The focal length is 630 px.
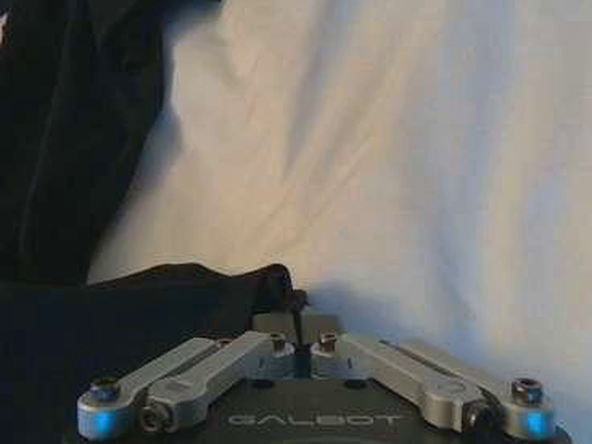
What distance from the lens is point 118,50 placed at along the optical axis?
1.223 feet

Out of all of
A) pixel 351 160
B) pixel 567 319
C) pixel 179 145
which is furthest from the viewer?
pixel 179 145

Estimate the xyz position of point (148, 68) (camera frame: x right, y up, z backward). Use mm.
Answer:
(-87, 91, -364)

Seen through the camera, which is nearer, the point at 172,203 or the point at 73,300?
the point at 73,300

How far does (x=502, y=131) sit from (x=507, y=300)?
0.235 feet

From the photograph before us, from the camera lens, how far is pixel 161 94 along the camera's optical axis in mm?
355

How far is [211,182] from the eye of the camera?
0.31 meters

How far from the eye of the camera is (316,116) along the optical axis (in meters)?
0.30

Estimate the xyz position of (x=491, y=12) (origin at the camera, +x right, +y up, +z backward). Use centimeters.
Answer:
(8.9, 9.6, -28.6)

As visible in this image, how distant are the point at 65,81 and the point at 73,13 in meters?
0.07

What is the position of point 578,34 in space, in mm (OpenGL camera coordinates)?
(117, 78, -261)

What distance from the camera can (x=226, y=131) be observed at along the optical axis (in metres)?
0.32

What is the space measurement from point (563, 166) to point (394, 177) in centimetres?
6.5

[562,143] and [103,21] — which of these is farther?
[103,21]

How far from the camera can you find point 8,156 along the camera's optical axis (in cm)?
36.2

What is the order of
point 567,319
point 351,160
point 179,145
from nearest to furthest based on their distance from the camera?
point 567,319, point 351,160, point 179,145

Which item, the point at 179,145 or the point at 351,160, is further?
the point at 179,145

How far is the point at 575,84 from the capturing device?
0.25m

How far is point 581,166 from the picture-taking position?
0.23 metres

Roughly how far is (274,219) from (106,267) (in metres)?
0.09

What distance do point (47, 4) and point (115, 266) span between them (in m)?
0.24

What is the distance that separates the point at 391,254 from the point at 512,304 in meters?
0.05

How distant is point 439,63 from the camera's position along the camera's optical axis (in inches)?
11.24
